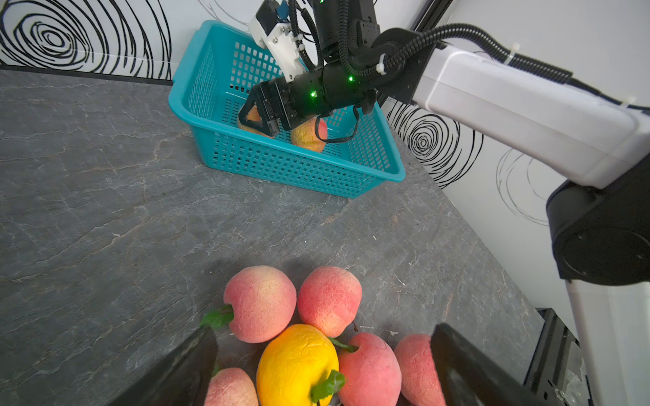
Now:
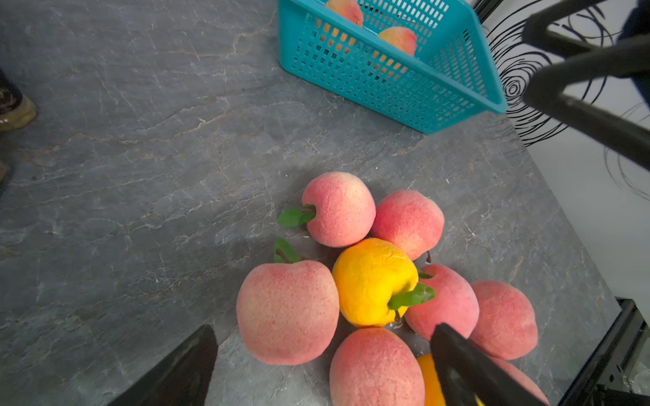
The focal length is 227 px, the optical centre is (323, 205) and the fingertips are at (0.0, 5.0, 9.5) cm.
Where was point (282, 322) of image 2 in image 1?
out of view
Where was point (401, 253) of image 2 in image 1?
[319, 338]
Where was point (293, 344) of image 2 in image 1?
out of view
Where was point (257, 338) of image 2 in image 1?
out of view
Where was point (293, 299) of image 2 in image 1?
out of view
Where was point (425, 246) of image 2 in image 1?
[344, 322]
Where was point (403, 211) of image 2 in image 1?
[320, 292]
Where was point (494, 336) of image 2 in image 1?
[423, 394]
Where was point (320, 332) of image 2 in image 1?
out of view
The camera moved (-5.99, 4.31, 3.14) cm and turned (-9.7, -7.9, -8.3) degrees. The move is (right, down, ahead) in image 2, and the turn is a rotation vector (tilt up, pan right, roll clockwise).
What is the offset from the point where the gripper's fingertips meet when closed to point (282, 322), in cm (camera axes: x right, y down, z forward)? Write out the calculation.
Match in image 1: out of view, so can't triangulate
Depth by eye: about 15.1 cm
Right of the camera: about -2.7 cm
Down from the camera: about 7.3 cm
From the fingertips = (right, down, depth) - fingertips = (-2.7, 7.3, 15.1) - (0.0, 5.0, 9.5) = (-2.7, 2.3, 5.6) cm
If I closed now, would that point be between the fingertips? no
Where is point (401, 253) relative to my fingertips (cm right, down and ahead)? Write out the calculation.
Match in image 1: (319, 338)
Lens distortion: small
Without the rotation = (319, 338) rotated by (9.7, 7.9, 8.3) degrees = (334, 291)
Parallax in x = 334 - 401 = -67 px
Pixels from centre = 334 - 323 = 11 px
Depth = (focal length * move right - pixels from centre * move ahead) / parallax = (227 * (-5.99) - 11 * 3.14) / (-67) = (-1359.73 - 34.54) / (-67) = -1394.27 / (-67) = 20.8 cm
Right of the camera: about 7.2 cm
Down from the camera: about 4.1 cm
From the fingertips = (right, down, depth) - fingertips = (7.2, 4.1, 20.8) - (0.0, 5.0, 9.5) = (7.2, -0.9, 11.3) cm
If I closed now, would that point be between the fingertips? no
